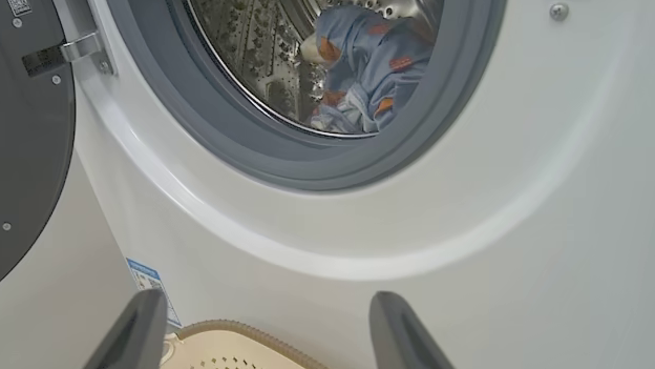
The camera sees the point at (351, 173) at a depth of 40.9cm.
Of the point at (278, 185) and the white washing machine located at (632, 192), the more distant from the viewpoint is the point at (278, 185).
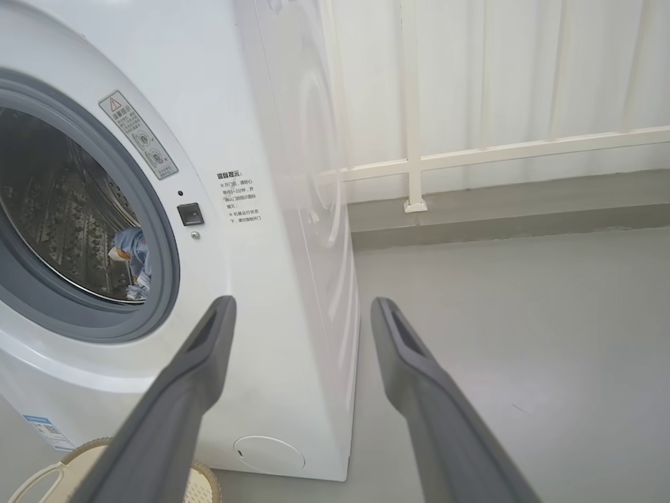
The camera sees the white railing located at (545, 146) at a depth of 102.8cm.
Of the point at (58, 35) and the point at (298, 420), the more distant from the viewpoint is the point at (298, 420).
